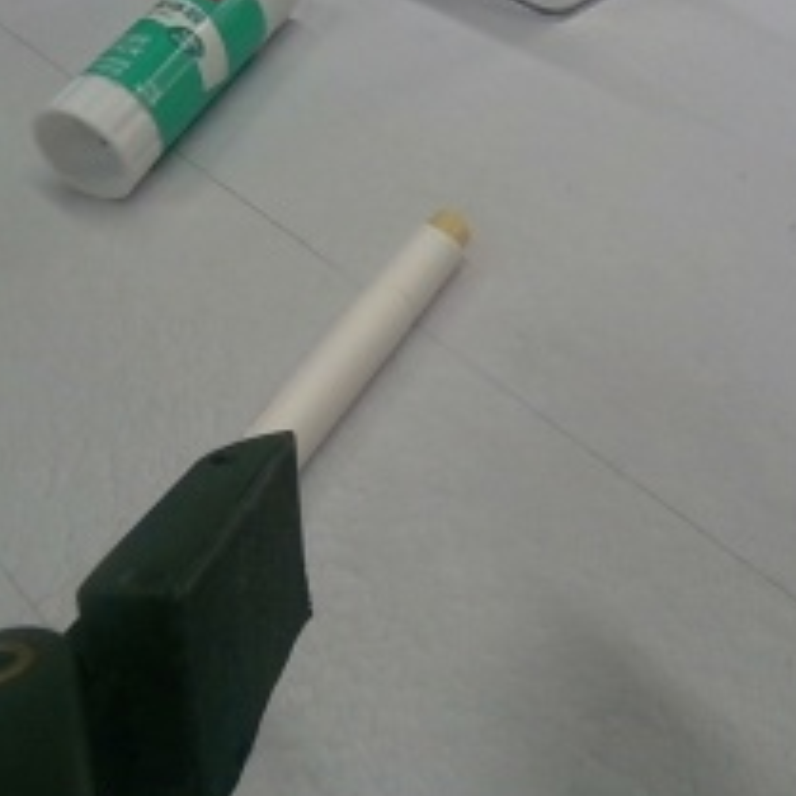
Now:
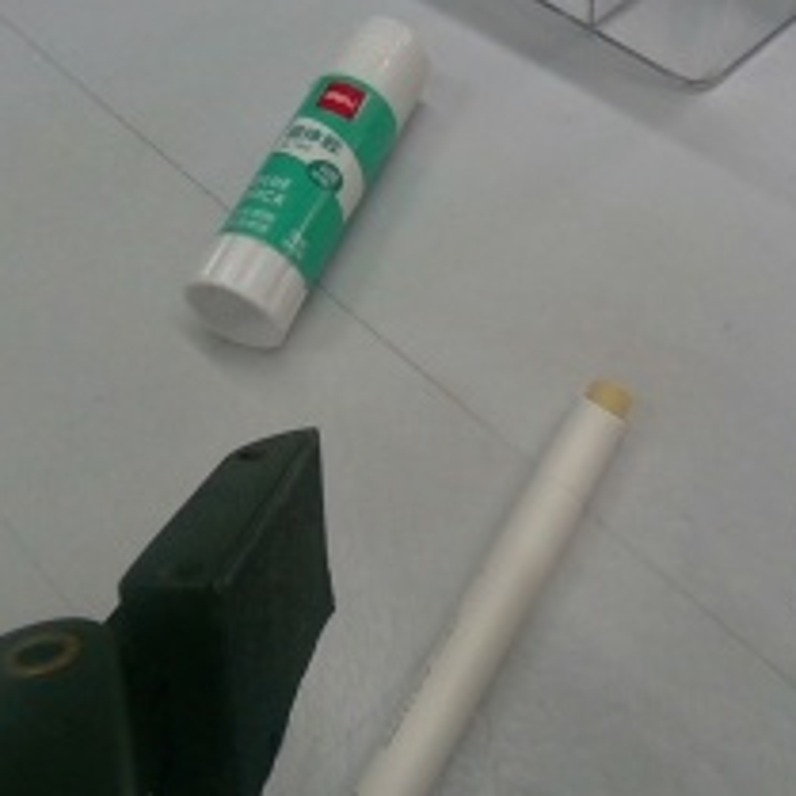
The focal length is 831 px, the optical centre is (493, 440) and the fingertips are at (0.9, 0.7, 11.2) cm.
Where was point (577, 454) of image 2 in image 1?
[413, 264]
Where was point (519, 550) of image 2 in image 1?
[345, 341]
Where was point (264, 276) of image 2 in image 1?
[115, 111]
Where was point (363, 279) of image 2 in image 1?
[222, 150]
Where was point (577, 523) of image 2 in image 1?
[407, 333]
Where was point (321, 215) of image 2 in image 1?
[181, 76]
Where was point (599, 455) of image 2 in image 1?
[436, 272]
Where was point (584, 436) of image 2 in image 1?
[422, 251]
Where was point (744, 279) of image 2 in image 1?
[588, 154]
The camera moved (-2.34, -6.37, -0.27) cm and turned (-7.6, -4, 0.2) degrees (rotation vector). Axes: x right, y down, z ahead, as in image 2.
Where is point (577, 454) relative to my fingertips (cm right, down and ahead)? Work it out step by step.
In image 1: (413, 264)
Lens distortion: small
Without the rotation = (413, 264) rotated by (7.6, 4, -0.2) degrees = (469, 146)
Disparity in y = 146 − 454 = -308 px
Pixels from centre = 146 − 440 = -294 px
Depth = (focal length × move down − pixels from centre × move ahead) ÷ disparity = (831 × (-6.37) − (-294) × (-0.27)) ÷ (-308) = (-5293.47 − 79.38) ÷ (-308) = -5372.85 ÷ (-308) = 17.4 cm
Right of the camera = (x − centre x) × depth ÷ focal length = (577 − 493) × 17.4 ÷ 831 = 1.8 cm
Down from the camera = (y − centre y) × depth ÷ focal length = (454 − 440) × 17.4 ÷ 831 = 0.3 cm
From the fingertips = (right, down, depth) − fingertips = (1.8, 0.3, 17.4) − (0.9, 0.7, 11.2) = (0.9, -0.4, 6.2) cm
Is that point where the fingertips would close? no
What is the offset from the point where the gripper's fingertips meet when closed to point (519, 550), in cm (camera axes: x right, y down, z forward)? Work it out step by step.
In image 1: (345, 341)
Lens distortion: small
Without the rotation = (345, 341) rotated by (7.6, 4, -0.2) degrees = (401, 229)
Disparity in y = 229 − 550 = -321 px
Pixels from centre = 229 − 440 = -211 px
Depth = (focal length × move down − pixels from centre × move ahead) ÷ disparity = (831 × (-6.37) − (-211) × (-0.27)) ÷ (-321) = (-5293.47 − 56.97) ÷ (-321) = -5350.44 ÷ (-321) = 16.7 cm
Right of the camera = (x − centre x) × depth ÷ focal length = (519 − 493) × 16.7 ÷ 831 = 0.5 cm
Down from the camera = (y − centre y) × depth ÷ focal length = (550 − 440) × 16.7 ÷ 831 = 2.2 cm
From the fingertips = (right, down, depth) − fingertips = (0.5, 2.2, 16.7) − (0.9, 0.7, 11.2) = (-0.4, 1.5, 5.5) cm
Is that point where the fingertips would close? no
